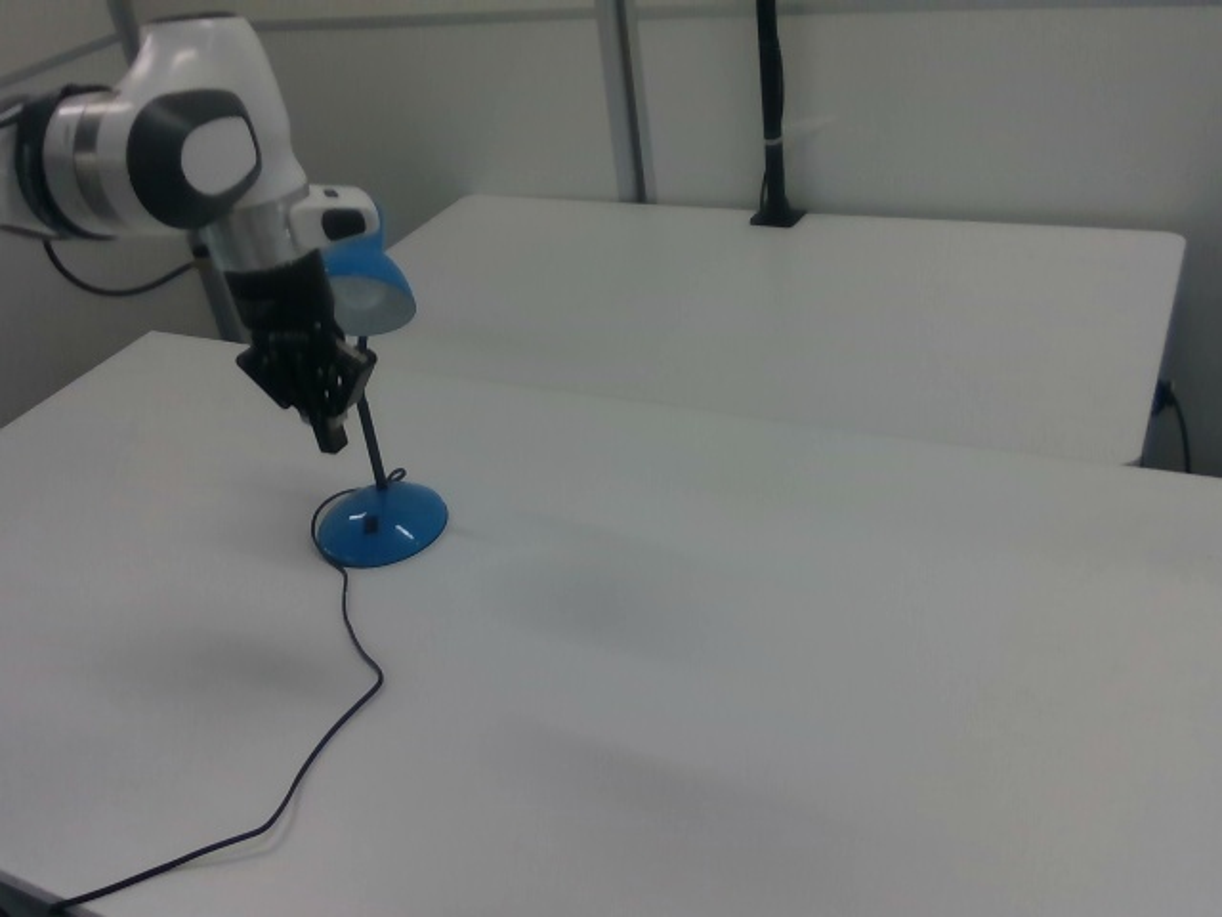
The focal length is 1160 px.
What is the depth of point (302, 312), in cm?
90.0
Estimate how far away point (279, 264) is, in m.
0.884
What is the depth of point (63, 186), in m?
0.761
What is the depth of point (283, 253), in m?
0.869
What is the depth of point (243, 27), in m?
0.814
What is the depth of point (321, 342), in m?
0.921
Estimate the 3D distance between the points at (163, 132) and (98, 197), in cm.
6.3
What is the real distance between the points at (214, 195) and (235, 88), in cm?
8.8
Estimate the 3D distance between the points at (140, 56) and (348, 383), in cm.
27.9
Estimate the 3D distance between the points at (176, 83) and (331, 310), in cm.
21.4
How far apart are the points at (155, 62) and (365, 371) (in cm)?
27.6
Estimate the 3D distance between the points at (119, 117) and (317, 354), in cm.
24.5
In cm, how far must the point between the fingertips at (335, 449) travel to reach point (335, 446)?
1.3
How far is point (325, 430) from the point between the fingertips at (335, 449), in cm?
2.9
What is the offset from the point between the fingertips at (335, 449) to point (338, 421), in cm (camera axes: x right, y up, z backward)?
0.8, 2.4, 1.9
